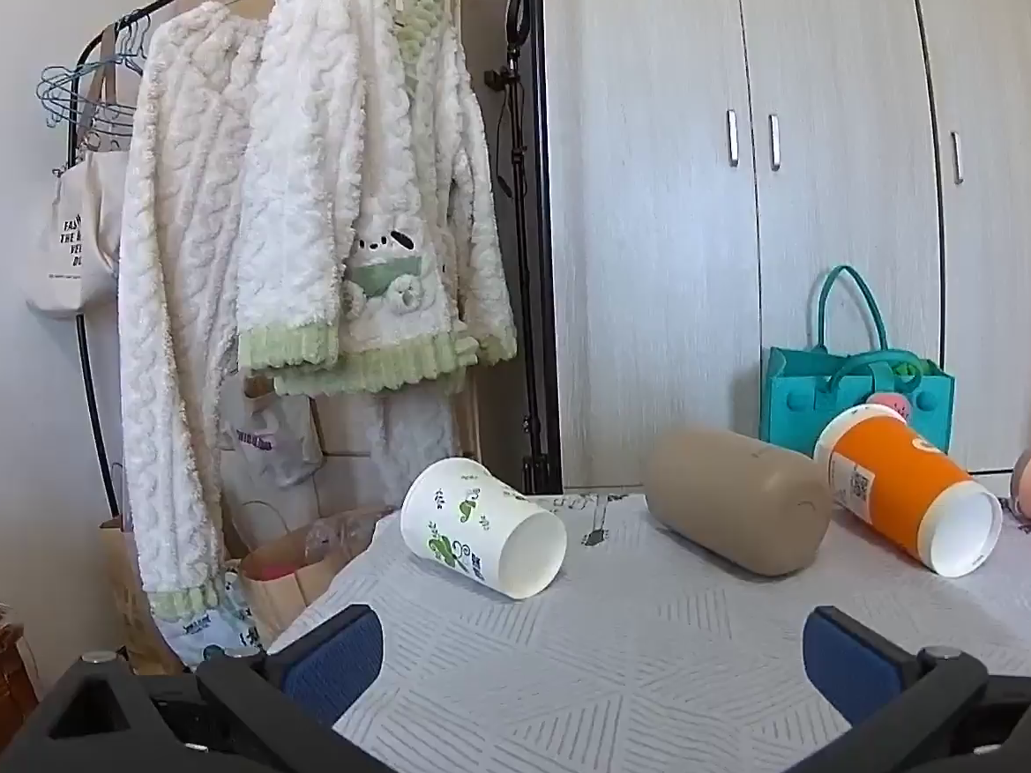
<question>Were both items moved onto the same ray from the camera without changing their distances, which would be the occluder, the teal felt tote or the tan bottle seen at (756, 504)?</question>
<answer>the tan bottle</answer>
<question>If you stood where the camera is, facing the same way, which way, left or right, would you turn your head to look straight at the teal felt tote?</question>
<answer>right</answer>
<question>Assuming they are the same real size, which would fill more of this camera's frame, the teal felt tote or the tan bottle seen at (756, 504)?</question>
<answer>the tan bottle</answer>
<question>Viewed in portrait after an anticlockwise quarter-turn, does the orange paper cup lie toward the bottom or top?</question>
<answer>top</answer>
